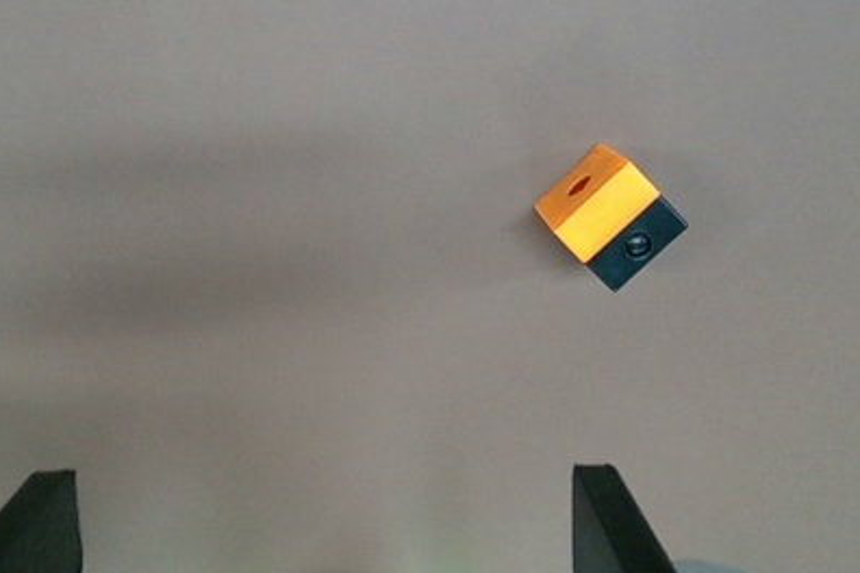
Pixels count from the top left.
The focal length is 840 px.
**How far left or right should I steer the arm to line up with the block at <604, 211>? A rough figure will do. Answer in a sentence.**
Measured sideways from the fingers, the position of the block at <604, 211> is 0.17 m to the right.

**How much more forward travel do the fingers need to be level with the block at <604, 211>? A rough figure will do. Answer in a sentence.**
In the gripper's forward direction, the gap from the tips to the block at <604, 211> measures 0.41 m.

